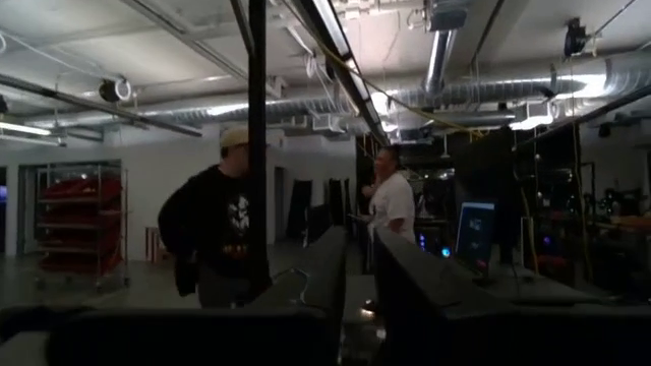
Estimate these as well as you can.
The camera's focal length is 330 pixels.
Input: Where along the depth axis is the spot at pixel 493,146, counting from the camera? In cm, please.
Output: 108.3 centimeters
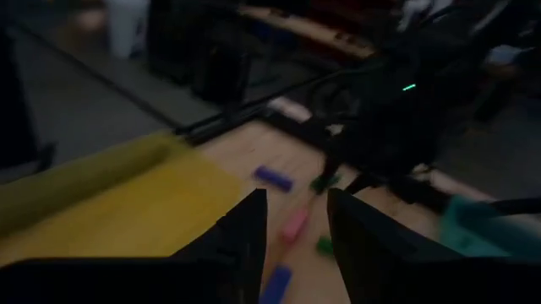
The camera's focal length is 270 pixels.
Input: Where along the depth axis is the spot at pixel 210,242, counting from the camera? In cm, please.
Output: 6.4 centimeters
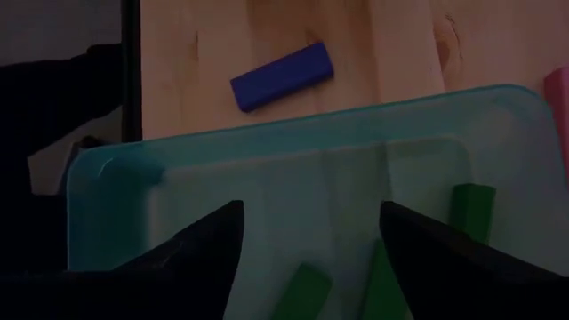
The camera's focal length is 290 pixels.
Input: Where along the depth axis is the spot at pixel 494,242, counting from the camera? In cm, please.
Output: 17.7 centimeters
